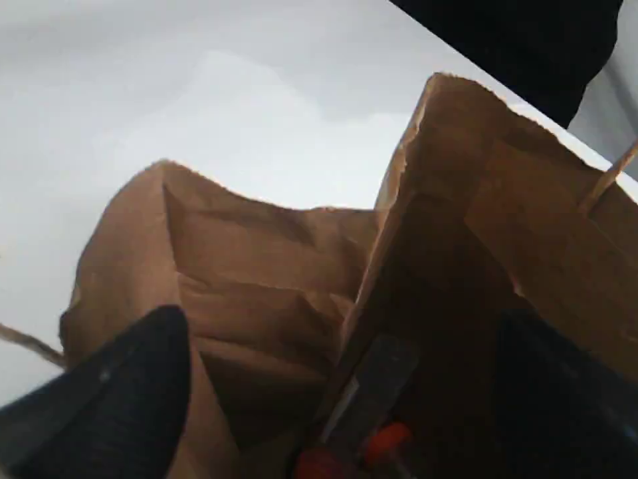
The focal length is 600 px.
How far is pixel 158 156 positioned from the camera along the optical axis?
531 millimetres

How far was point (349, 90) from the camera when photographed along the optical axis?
24.59 inches

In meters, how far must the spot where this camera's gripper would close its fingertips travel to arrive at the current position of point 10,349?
0.355

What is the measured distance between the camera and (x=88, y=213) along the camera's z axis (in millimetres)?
484

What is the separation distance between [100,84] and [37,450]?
0.571m

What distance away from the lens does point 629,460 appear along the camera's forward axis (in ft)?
0.228

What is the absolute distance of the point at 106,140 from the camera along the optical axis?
21.15 inches

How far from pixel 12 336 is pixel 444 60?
1.682 ft

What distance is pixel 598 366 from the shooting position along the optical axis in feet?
0.305

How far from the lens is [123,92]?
579mm

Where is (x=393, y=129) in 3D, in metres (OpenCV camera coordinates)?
(0.074, -0.109, 0.593)

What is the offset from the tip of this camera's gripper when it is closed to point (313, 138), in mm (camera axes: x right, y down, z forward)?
(-10, -118, 448)

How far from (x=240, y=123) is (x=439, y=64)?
252 mm

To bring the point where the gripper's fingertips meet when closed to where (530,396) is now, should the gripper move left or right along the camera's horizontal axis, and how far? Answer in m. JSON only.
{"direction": "right", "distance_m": 0.030}

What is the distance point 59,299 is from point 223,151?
7.46 inches

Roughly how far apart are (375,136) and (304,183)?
0.099 meters

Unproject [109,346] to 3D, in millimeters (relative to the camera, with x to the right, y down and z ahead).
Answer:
(-33, 17, 99)

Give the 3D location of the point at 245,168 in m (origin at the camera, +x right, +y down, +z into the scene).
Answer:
(-0.065, -0.063, 0.536)

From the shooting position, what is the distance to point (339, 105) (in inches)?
23.89

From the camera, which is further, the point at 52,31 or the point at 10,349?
the point at 52,31

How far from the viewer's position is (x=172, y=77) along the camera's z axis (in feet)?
1.973

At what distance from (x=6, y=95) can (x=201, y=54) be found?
18.7 cm

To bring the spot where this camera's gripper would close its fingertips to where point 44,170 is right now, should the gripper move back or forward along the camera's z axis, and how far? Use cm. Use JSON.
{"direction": "forward", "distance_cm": 38.5}

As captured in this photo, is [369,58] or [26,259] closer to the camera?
[26,259]

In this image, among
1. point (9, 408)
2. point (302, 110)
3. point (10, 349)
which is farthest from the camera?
point (302, 110)

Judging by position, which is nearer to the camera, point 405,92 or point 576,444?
point 576,444

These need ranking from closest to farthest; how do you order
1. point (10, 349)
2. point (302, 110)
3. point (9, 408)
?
point (9, 408) → point (10, 349) → point (302, 110)
